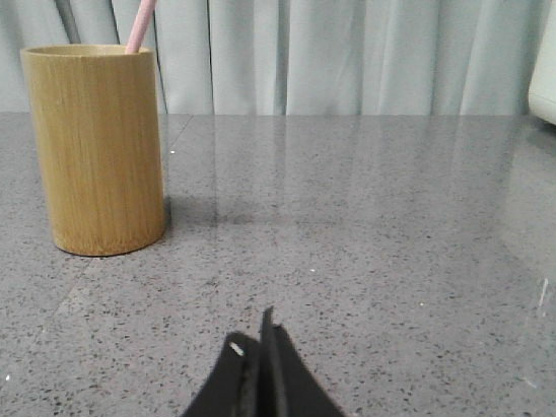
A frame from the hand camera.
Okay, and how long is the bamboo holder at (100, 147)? 5.9 inches.
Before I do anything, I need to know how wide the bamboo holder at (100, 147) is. 3.1 inches.
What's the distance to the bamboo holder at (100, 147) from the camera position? 12.3 inches.
